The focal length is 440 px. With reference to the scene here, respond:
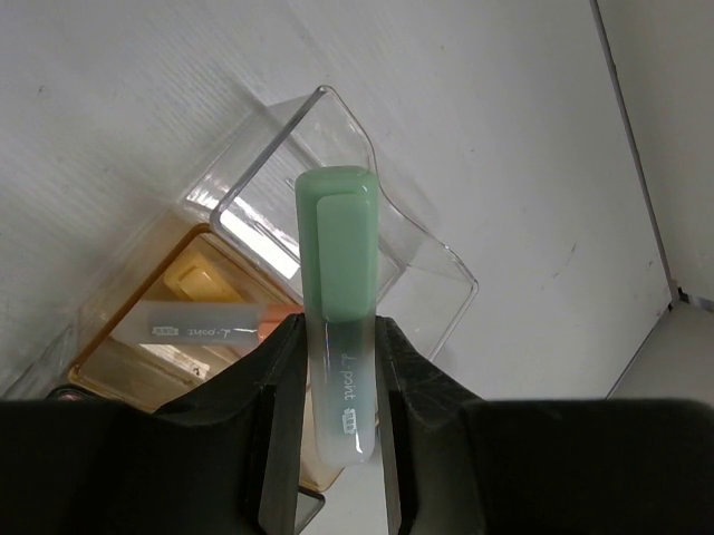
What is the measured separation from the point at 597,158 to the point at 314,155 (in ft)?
0.986

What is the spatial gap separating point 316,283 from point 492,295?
295 millimetres

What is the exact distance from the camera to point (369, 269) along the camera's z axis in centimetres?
12.6

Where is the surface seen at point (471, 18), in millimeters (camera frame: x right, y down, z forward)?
(75, -172, 291)

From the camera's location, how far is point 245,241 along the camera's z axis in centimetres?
25.2

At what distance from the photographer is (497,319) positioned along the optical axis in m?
0.403

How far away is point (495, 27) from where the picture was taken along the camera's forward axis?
304mm

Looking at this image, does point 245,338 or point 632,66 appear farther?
point 632,66

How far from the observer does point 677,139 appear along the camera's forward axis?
0.426 meters

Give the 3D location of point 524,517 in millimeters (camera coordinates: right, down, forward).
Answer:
(11, 16, 29)

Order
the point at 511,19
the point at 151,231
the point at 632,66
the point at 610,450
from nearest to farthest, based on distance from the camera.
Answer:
the point at 610,450 < the point at 151,231 < the point at 511,19 < the point at 632,66

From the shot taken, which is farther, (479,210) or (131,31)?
(479,210)

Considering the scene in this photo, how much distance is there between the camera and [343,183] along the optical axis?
0.373 feet

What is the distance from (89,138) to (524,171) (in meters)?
0.311

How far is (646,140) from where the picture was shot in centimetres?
45.0

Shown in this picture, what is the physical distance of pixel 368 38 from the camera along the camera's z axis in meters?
0.256

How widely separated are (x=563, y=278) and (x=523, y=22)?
0.243m

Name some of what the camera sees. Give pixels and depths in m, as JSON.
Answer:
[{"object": "green marker", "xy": [337, 256], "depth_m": 0.122}, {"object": "organizer", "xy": [446, 262], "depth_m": 0.345}]
